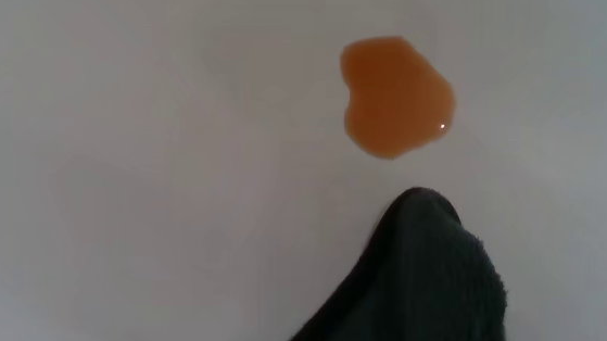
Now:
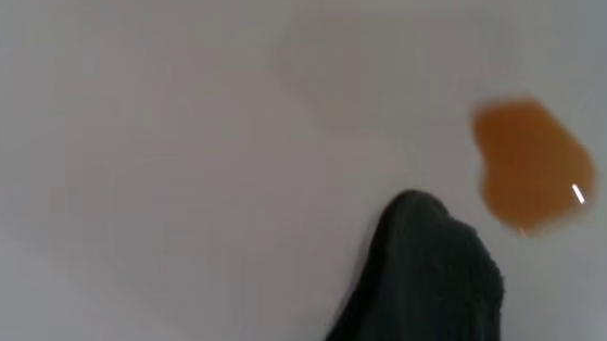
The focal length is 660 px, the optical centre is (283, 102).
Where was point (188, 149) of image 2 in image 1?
[45, 78]
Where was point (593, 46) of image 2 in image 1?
out of view
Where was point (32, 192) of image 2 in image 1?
out of view
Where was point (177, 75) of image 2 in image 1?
[33, 3]
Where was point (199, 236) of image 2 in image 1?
[55, 166]
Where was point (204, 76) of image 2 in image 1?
[64, 4]
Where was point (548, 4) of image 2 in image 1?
out of view
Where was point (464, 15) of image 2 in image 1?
out of view
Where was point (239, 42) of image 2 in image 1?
out of view
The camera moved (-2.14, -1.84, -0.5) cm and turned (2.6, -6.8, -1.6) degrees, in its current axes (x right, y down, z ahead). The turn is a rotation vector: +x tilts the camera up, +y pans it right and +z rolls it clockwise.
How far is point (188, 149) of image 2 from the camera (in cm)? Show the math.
Same point in image 1: (45, 78)
Lens distortion: small
With the camera's turn undone = (45, 78) rotated by (-2.6, 6.8, 1.6) degrees = (131, 103)
Shift in x = 131 - 188 = -57 px
Pixels from centre = 131 - 283 = -152 px
Depth = (focal length * move right - pixels from centre * move ahead) / shift = (660 * (-2.14) - (-152) * (-0.5)) / (-57) = (-1412.4 - 76) / (-57) = -1488.4 / (-57) = 26.1 cm
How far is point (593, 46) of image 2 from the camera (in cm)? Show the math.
Same point in image 1: out of view, so can't triangulate
Depth by eye ≈ 29.6 cm
